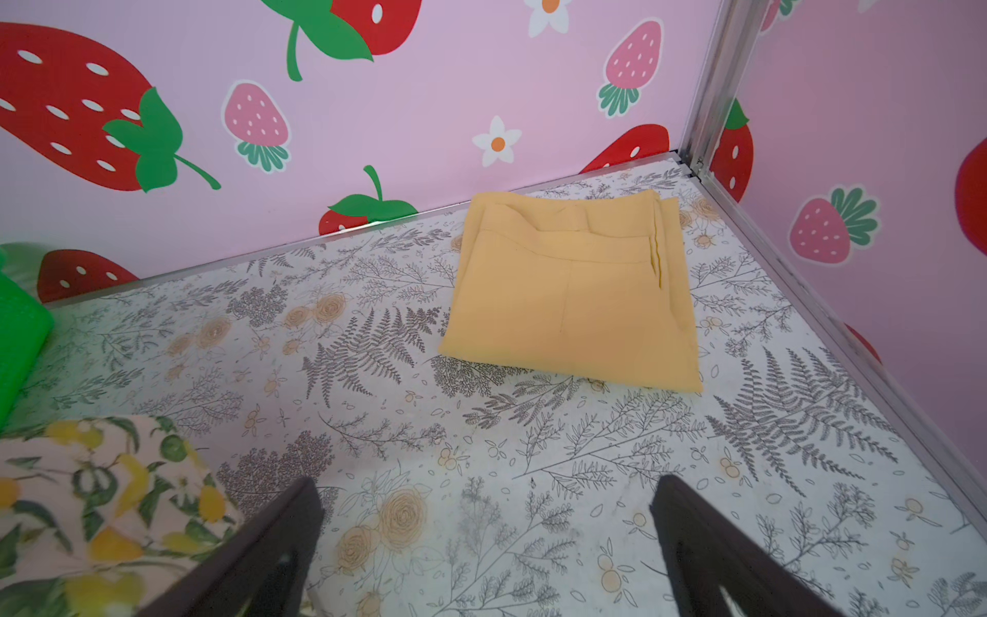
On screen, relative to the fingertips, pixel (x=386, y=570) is lower.
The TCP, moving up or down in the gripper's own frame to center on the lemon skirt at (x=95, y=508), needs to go 1.9 in down.
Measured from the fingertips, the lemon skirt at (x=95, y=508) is 6.8 in away.
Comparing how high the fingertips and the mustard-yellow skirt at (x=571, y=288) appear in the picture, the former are lower.
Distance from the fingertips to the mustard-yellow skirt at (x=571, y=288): 11.0 in.
